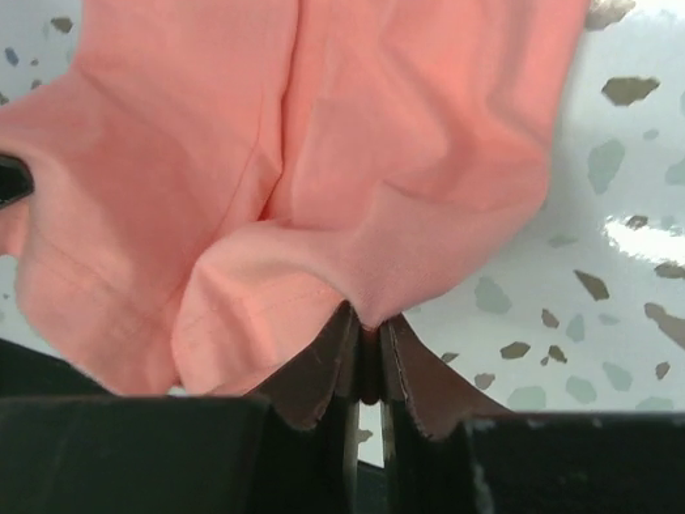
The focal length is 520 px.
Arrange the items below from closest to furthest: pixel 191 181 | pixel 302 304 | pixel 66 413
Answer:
1. pixel 66 413
2. pixel 302 304
3. pixel 191 181

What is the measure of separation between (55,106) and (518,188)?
0.19 meters

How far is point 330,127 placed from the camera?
0.21 m

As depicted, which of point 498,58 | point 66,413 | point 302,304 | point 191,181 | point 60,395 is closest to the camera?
point 66,413

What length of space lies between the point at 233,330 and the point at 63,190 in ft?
0.25

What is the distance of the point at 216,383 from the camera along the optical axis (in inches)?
7.15

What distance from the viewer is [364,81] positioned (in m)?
0.21

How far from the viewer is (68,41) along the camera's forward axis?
10.69 inches

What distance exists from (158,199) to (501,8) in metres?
0.15

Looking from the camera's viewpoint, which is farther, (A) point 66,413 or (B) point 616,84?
(B) point 616,84

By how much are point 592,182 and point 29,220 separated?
0.706ft

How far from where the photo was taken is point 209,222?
0.765 ft

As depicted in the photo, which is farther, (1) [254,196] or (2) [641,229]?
(1) [254,196]

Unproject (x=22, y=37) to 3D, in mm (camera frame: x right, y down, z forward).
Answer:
(-171, -117, 281)

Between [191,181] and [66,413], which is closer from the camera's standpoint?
[66,413]

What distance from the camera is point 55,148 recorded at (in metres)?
0.19

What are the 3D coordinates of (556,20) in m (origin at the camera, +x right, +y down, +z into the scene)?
(0.079, -0.087, 0.182)

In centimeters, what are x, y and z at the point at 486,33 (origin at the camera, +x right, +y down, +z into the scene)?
(5.4, -8.4, 18.8)

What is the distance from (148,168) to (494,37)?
0.491 ft

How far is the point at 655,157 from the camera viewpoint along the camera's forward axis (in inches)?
7.57

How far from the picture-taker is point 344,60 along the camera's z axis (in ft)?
0.69

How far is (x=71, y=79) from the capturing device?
236 mm

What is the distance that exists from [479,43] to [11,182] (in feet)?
0.57
